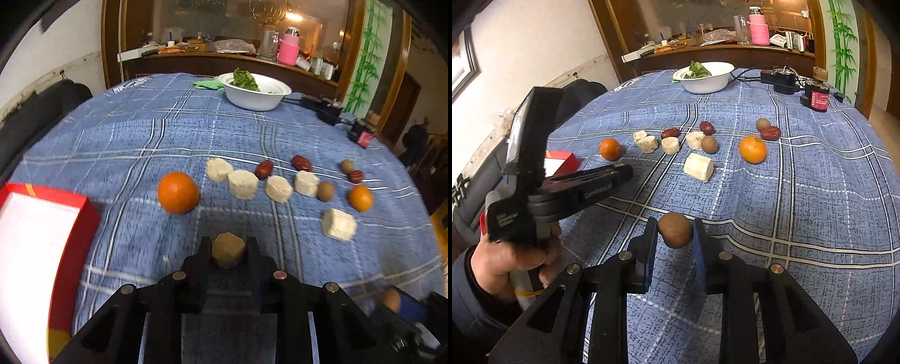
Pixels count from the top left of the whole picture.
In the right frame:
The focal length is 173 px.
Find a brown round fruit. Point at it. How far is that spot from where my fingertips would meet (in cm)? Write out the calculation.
Where the fingertips would meet: at (674, 230), depth ≈ 12.9 cm
Brown round fruit: at (675, 230), depth ≈ 10.6 cm
Ahead = object depth - fingertip depth = 10.6 - 12.9 = -2.3 cm
Right of the fingertips ≈ 0.0 cm
Down from the fingertips ≈ -0.6 cm
Total distance = sqrt(ahead^2 + right^2 + down^2) = sqrt((-2.3)^2 + 0.0^2 + (-0.6)^2) = 2.4 cm
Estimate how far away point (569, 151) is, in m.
0.343
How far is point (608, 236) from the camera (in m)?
0.166
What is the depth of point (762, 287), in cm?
6.1
